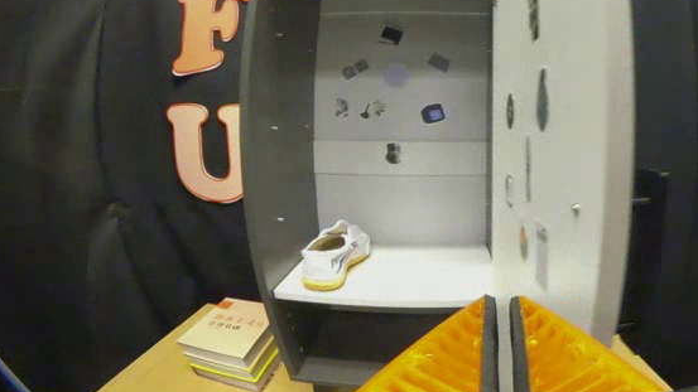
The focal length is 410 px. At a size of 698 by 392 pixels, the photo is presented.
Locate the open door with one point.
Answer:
(562,74)

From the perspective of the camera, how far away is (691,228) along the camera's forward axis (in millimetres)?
982

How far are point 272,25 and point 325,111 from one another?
29.8 centimetres

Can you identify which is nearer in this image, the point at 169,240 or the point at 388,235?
the point at 388,235

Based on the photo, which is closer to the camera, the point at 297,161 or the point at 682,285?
the point at 297,161

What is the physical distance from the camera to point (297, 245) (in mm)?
778

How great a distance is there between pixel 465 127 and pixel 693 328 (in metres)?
1.145

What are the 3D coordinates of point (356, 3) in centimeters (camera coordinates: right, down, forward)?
(-0.8, -46.9, 80.8)

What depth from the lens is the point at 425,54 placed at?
0.802 metres

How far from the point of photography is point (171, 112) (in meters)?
1.122

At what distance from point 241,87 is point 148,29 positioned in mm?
828

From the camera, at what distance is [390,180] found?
2.827 ft

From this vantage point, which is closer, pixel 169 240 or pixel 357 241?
pixel 357 241

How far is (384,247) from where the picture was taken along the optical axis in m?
0.859

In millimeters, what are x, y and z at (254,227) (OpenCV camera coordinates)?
(-144, 56, 610)

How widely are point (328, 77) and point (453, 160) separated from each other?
333 mm

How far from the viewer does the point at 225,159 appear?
43.55 inches

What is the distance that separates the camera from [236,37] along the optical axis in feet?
3.385
